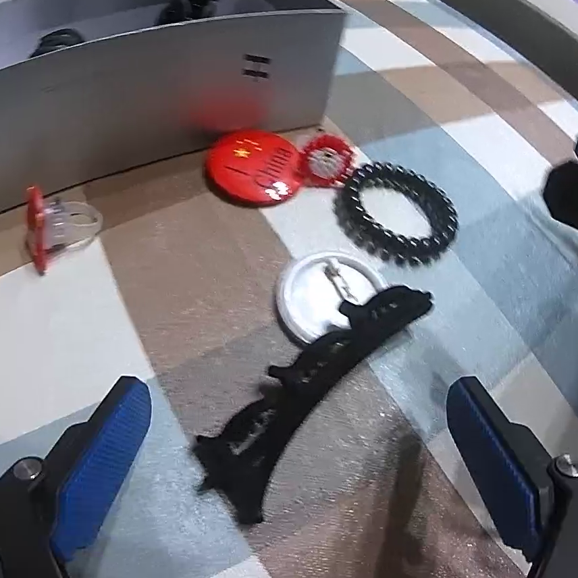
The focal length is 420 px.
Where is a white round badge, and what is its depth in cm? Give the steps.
Position in the image: (319, 295)
Opposite edges: (289, 262), (339, 311)
Size in the image = √((339 − 289)² + (311 − 262)²) = 70 px
Actual size ≈ 2.5 cm
Depth = focal length × actual size ÷ size in the image = 420 × 2.5 ÷ 70 = 15.0 cm
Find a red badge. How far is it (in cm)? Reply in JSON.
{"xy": [254, 167], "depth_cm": 17.0}
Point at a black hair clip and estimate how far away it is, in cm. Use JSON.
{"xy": [298, 386], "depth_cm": 12.6}
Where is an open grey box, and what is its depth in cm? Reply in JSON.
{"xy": [123, 109], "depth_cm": 14.3}
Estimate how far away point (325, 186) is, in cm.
17.9
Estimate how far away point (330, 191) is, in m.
0.178
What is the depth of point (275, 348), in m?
0.135
